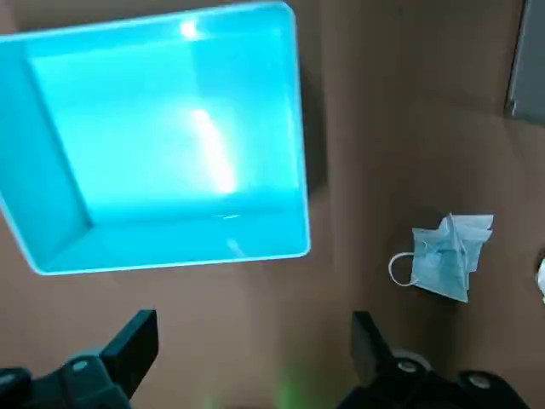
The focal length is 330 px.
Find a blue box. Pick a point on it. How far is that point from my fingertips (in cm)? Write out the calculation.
Where the fingertips would meet: pixel (256, 316), depth ≈ 15.6 cm
Blue box: pixel (152, 152), depth ≈ 41.8 cm
Forward = object depth − fingertip depth = 41.8 − 15.6 = 26.2 cm
Right of the fingertips ≈ -14.6 cm
Down from the fingertips ≈ -12.2 cm
Total distance = √(forward² + right² + down²) = √(26.2² + (-14.6)² + (-12.2)²) = 32.4 cm
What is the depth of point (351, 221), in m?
0.453
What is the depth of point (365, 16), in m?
0.350
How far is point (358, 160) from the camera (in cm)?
41.7
